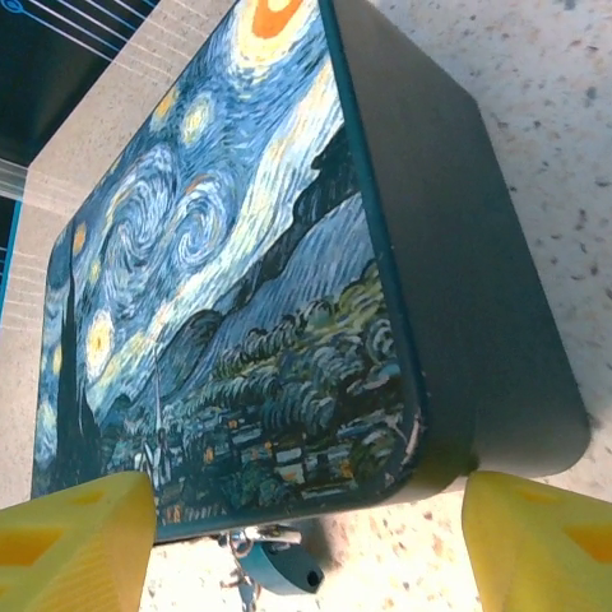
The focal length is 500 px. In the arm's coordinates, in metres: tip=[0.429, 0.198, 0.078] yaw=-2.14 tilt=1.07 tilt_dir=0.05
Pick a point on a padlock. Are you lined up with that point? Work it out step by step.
Padlock: pixel (288, 574)
Spot straight below the gripper: (307, 496)
Gap right in the image ≈ -0.061 m
Gap up in the image ≈ -0.025 m
Image right, in the arm's axes = (cos(yaw), sin(yaw)) = (cos(-2.14), sin(-2.14)) = (-0.539, -0.842)
Image up, in the arm's axes = (-sin(yaw), cos(yaw)) = (0.842, -0.539)
Move = gap right × image right + gap up × image up = -0.061 × (-0.539, -0.842) + (-0.025) × (0.842, -0.539) = (0.012, 0.065) m
New position = tip + move = (0.429, 0.198) + (0.012, 0.065) = (0.441, 0.263) m
Length of the move = √(0.012² + 0.065²) = 0.066 m
Lined up (within 0.02 m)? 0.066 ≥ 0.02, so no
